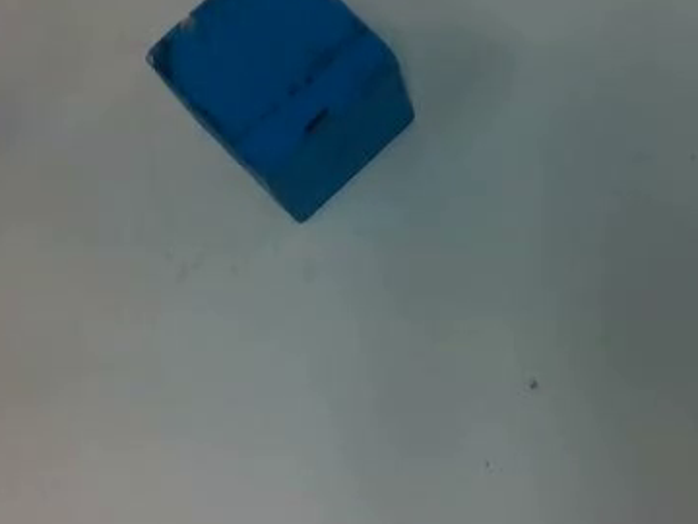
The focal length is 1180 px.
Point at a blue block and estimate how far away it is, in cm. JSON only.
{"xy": [282, 78], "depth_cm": 31.7}
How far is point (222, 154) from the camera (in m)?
0.365
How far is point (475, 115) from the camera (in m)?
0.363
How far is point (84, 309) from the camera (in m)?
0.357
